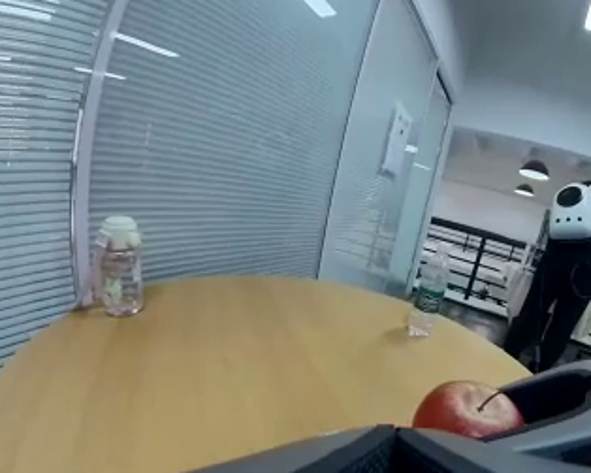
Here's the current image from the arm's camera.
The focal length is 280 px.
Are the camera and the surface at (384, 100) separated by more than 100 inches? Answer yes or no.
No
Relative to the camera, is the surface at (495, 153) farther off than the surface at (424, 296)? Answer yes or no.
Yes
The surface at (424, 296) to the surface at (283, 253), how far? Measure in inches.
31.0 inches
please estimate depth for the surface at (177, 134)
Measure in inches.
32.2 inches
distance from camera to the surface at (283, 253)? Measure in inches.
50.4 inches
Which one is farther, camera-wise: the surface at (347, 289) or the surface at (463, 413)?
The surface at (347, 289)
